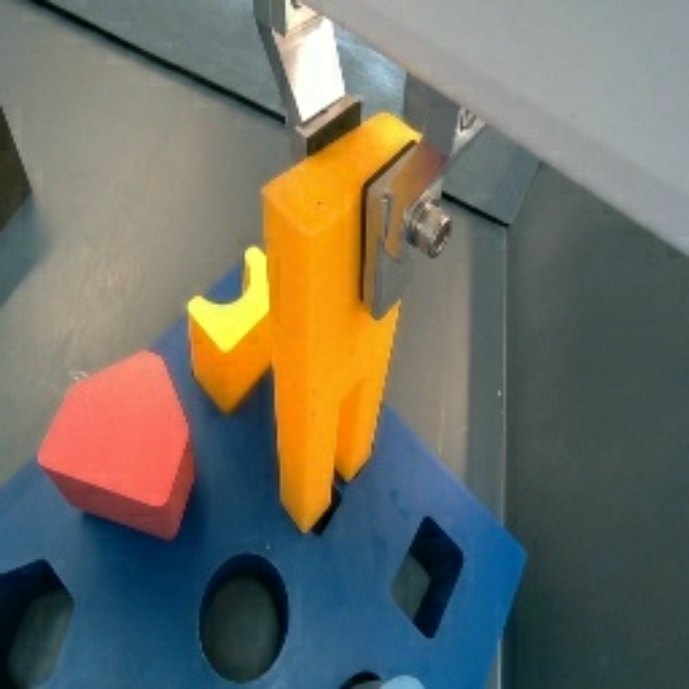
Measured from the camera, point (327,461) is 20.5 cm away.
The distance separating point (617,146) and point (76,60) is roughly 48.9 cm.
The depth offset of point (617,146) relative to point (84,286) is -25.0 cm.
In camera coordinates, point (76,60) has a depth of 40.4 cm.
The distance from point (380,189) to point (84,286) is 27.5 cm.
